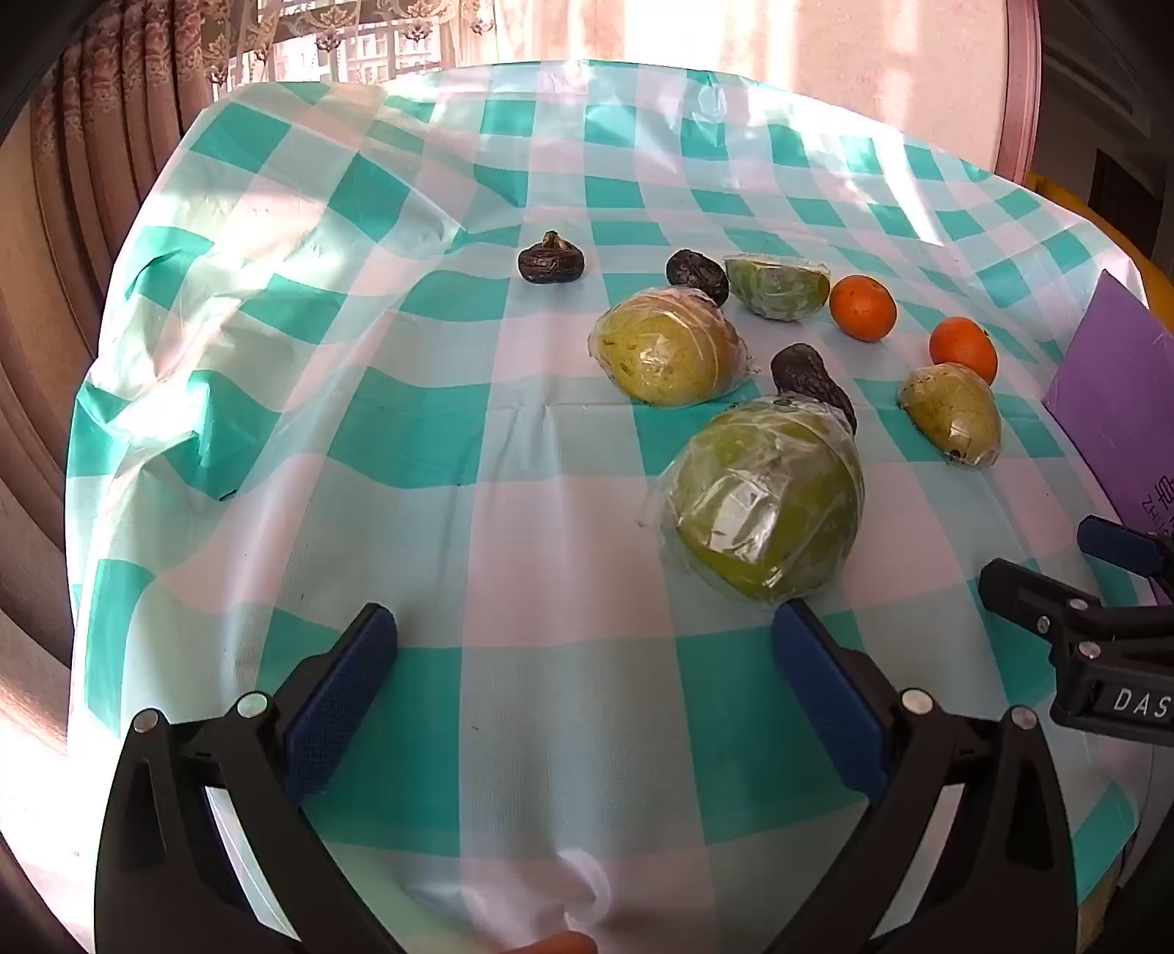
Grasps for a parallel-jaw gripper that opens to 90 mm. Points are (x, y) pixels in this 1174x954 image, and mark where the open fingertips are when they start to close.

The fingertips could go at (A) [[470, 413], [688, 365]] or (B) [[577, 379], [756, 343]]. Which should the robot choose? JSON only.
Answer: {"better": "B", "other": "finger_hits_object"}

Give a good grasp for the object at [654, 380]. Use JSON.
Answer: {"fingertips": [[589, 371], [750, 347]]}

